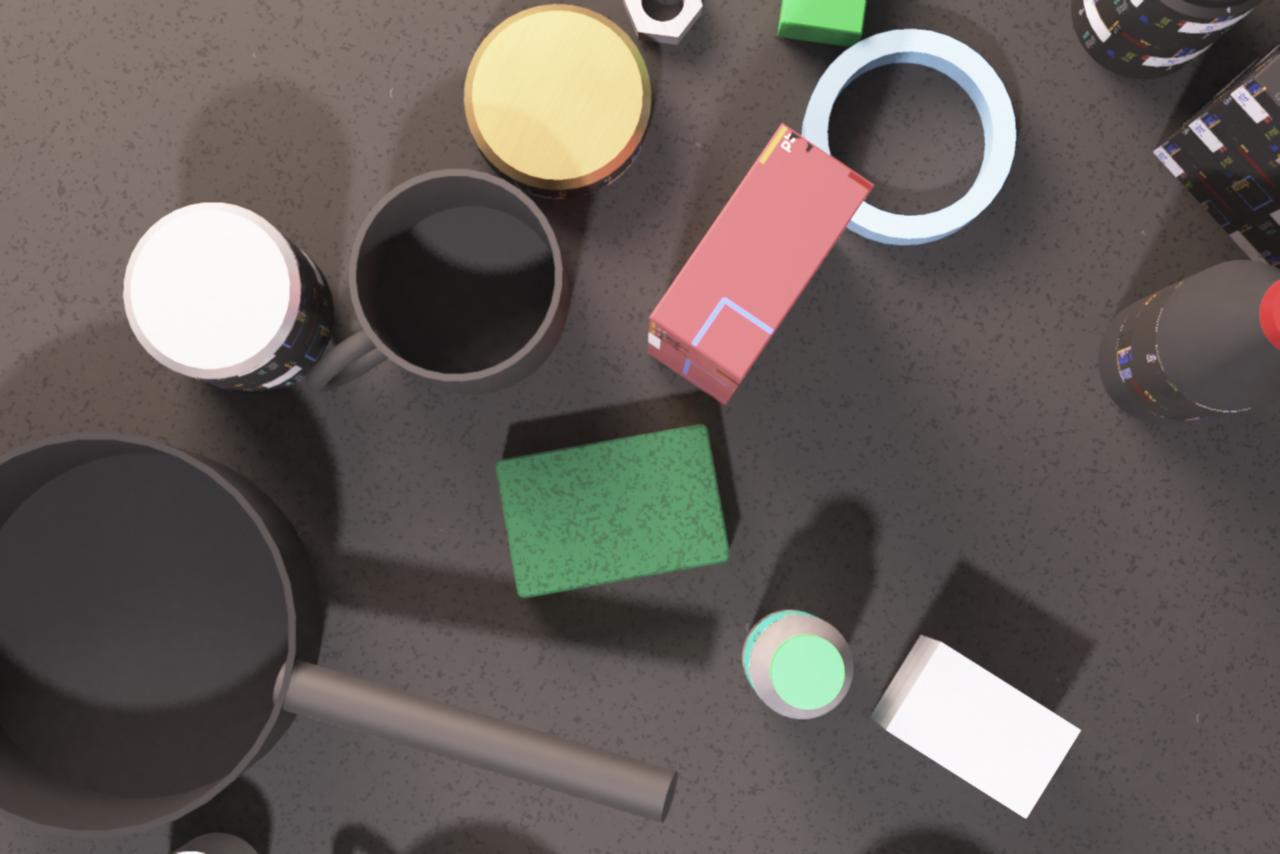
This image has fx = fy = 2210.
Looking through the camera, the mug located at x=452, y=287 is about 102.3 cm away.
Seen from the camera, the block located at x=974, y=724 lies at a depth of 95.0 cm.
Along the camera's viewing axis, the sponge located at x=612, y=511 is 99.0 cm out.
